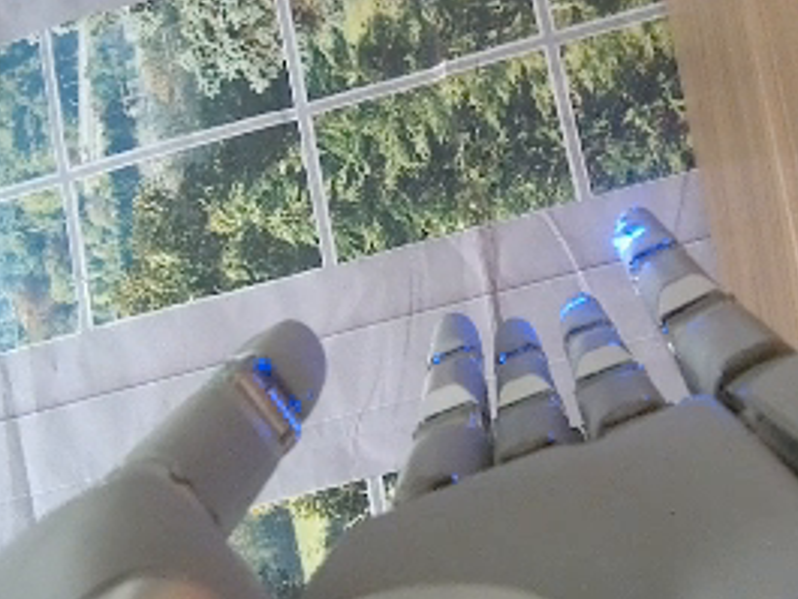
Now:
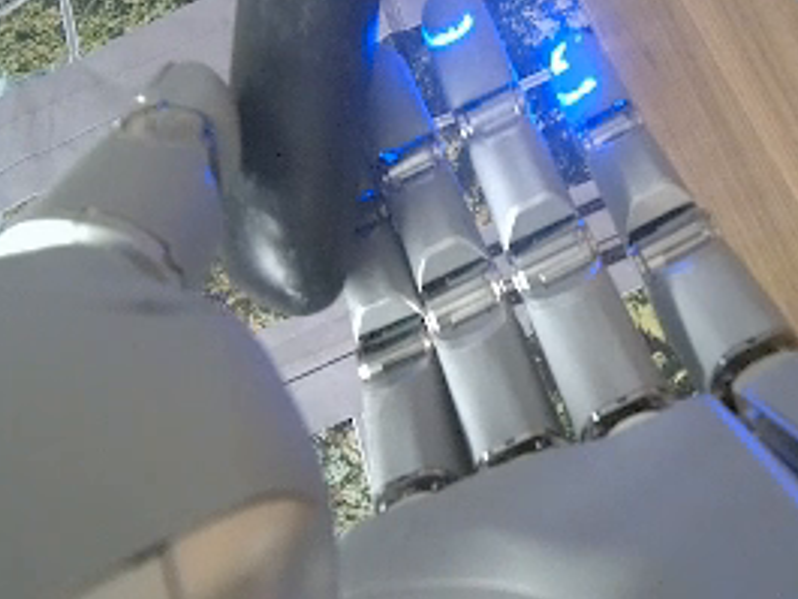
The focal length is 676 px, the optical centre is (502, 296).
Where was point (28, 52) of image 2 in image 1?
out of view
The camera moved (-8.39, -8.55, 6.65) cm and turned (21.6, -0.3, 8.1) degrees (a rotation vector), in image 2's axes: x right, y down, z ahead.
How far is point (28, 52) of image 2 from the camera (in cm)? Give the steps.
Same point in image 1: out of view, so can't triangulate
Estimated depth ~ 74.1 cm
